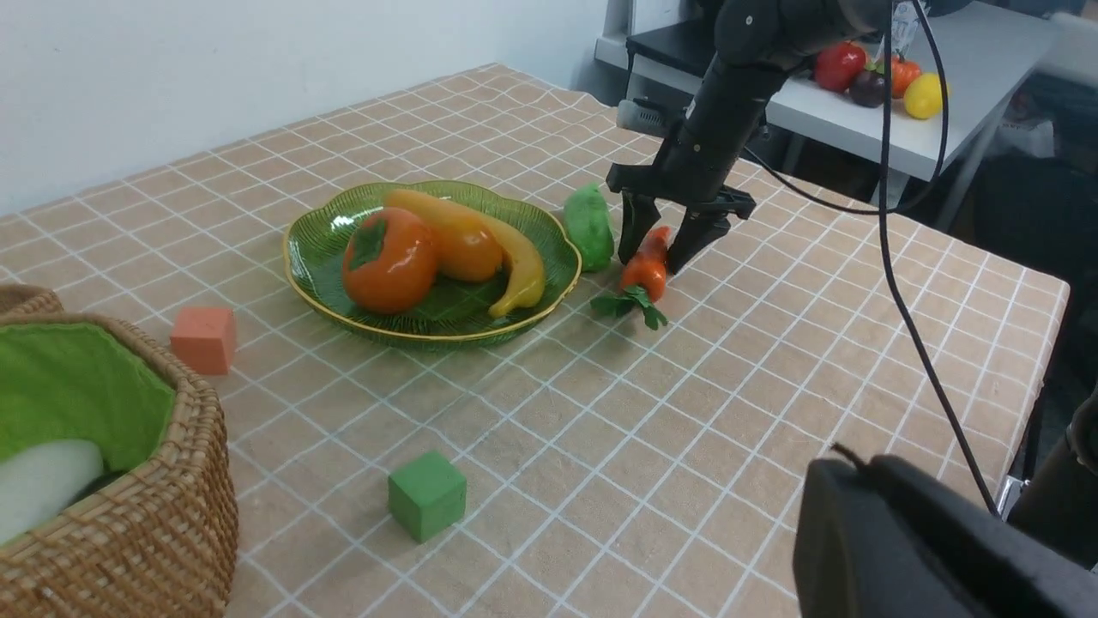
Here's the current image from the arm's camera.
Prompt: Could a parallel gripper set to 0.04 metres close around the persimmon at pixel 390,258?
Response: No

